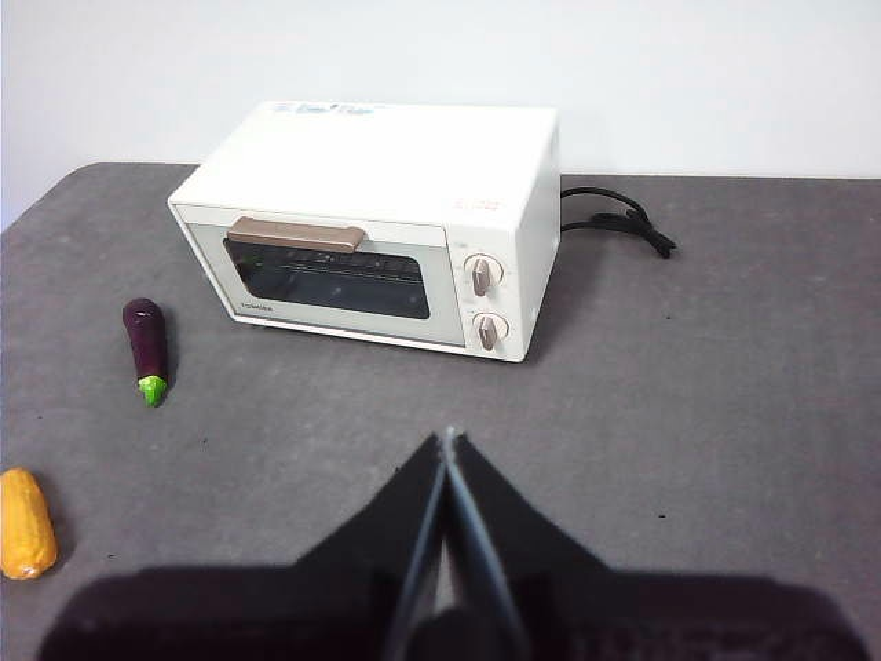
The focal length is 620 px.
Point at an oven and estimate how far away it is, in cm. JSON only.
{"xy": [387, 167], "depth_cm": 61.6}
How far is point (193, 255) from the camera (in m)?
0.898
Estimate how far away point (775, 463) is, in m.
0.572
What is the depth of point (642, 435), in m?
0.609
